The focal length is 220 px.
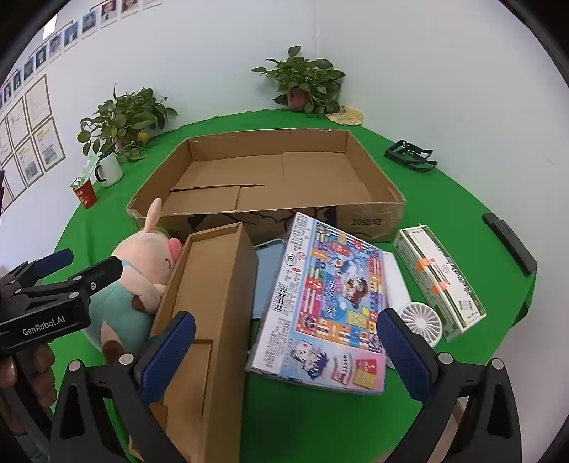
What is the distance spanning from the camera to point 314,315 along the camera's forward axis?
0.590 feet

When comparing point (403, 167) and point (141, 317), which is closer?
point (141, 317)

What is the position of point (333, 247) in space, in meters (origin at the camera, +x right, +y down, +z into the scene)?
(0.053, 0.002, 0.236)

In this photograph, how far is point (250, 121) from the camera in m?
0.88

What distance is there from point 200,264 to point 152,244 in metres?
0.06

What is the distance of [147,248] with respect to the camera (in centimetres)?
19.6

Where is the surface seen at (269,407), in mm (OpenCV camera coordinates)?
(-16, 160, 174)

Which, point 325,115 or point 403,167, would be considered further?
point 325,115

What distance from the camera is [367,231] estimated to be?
11.99 inches

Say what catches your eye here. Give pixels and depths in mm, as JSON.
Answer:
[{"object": "colourful game box", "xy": [328, 303], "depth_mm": 192}]

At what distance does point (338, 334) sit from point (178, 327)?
137 mm

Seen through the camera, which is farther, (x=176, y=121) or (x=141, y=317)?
(x=176, y=121)

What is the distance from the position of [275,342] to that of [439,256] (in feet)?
0.82

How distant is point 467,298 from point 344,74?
3.503 feet

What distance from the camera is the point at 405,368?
0.229 feet

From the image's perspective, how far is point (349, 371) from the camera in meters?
0.16

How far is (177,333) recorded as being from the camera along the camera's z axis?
0.08 meters

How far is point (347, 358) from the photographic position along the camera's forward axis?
0.541 ft
